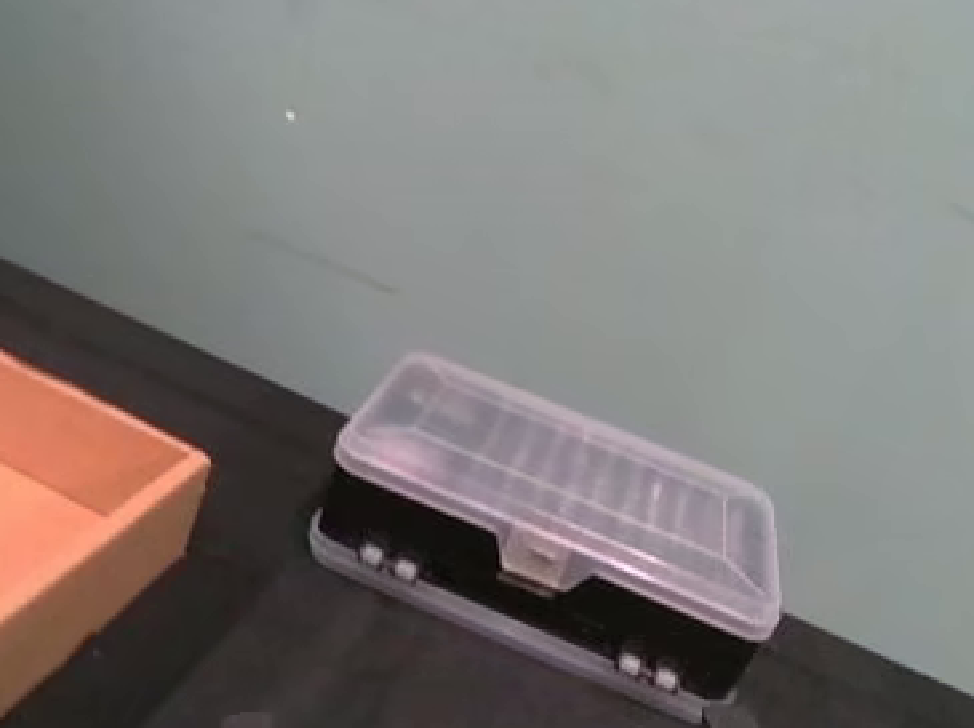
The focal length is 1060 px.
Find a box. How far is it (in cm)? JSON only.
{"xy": [537, 526], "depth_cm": 34.4}
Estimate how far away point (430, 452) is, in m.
0.362
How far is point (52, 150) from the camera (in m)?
0.792
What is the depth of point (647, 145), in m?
0.643
